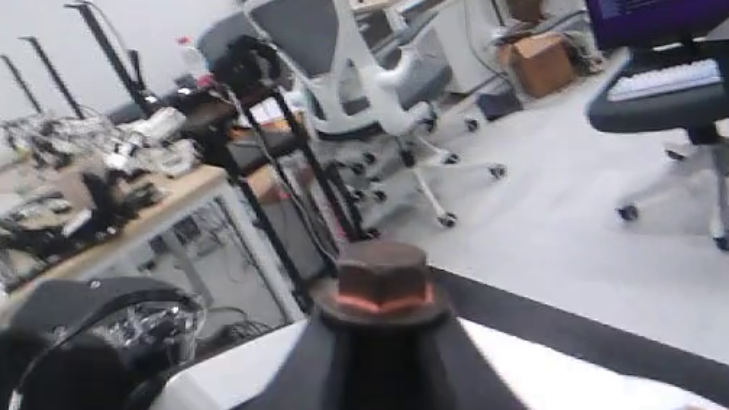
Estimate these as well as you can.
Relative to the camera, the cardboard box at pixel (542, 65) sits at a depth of 3.4 meters.
